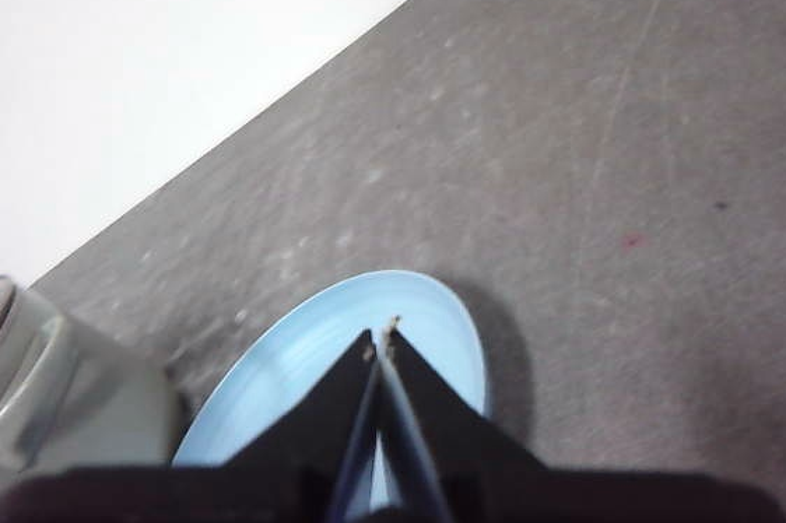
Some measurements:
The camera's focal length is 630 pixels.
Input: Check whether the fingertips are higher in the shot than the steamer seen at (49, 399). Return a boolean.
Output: True.
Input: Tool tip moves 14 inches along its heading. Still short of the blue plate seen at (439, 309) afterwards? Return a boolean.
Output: False
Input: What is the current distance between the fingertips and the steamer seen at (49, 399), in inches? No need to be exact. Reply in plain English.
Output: The steamer seen at (49, 399) is 9 inches away.
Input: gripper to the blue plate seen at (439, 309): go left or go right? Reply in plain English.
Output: Easy: right.
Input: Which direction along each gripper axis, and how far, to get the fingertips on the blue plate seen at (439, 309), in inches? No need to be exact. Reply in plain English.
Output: It's 1 inch to the right, 3 inches down and 6 inches forward in the gripper's frame.
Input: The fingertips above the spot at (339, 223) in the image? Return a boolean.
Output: False.
